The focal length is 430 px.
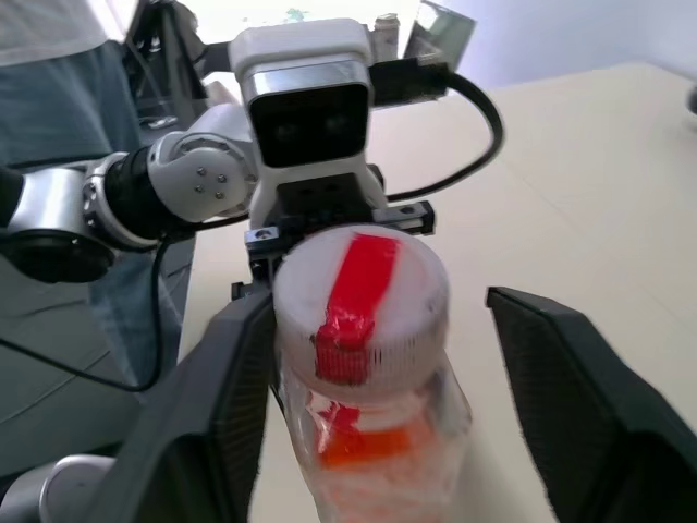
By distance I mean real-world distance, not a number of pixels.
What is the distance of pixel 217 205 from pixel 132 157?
66mm

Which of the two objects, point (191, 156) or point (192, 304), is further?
point (192, 304)

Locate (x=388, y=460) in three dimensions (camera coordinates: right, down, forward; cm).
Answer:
(1.1, 4.8, 10.2)

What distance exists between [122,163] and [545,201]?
40.7cm

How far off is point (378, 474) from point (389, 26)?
3.932 feet

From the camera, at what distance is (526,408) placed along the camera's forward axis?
8.4 centimetres

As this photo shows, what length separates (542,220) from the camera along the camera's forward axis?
438 millimetres

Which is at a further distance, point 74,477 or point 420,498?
point 74,477

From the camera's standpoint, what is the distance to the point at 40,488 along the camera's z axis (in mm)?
320

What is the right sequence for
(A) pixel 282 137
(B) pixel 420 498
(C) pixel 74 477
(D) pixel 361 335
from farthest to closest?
1. (C) pixel 74 477
2. (A) pixel 282 137
3. (B) pixel 420 498
4. (D) pixel 361 335

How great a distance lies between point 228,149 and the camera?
25.2 centimetres

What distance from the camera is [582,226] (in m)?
0.42

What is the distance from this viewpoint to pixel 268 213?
0.622ft

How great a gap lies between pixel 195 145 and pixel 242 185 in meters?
0.04

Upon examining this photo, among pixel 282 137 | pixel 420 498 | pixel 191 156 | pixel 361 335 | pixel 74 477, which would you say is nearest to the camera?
pixel 361 335

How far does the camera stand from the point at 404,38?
1.15 meters

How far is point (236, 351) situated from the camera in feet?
0.23

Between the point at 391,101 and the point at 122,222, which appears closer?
the point at 391,101

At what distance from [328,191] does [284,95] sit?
0.05 m

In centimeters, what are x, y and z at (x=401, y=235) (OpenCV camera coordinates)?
(1.5, -0.6, 10.8)

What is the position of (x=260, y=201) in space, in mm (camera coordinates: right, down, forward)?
(-36, -26, 187)

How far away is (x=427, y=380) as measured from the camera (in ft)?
0.31

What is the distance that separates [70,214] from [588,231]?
44.1 centimetres
